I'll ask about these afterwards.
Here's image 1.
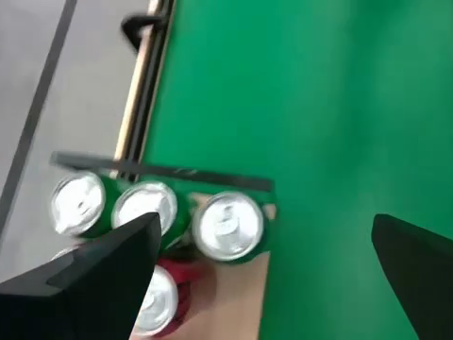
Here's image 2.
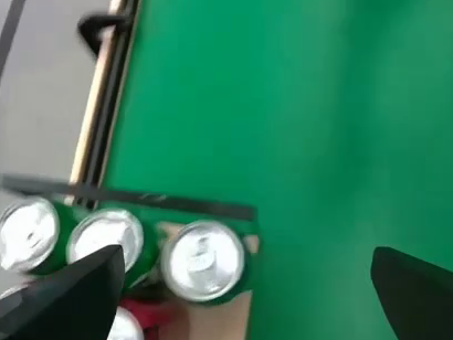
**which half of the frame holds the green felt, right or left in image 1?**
Right.

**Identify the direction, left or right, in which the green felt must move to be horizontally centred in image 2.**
Left.

